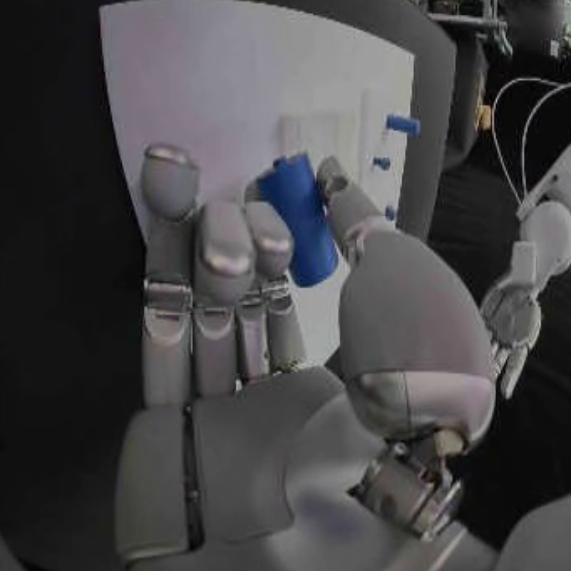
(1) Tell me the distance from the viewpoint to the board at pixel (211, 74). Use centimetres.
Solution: Depth: 10.2 cm.
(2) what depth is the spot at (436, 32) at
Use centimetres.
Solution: The depth is 25.1 cm.
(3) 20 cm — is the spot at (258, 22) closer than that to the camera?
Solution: yes
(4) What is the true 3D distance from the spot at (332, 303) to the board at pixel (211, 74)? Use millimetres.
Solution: approx 262 mm
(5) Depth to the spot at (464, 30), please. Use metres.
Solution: Its depth is about 0.624 m.
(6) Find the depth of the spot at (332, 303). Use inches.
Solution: Around 12.1 in.
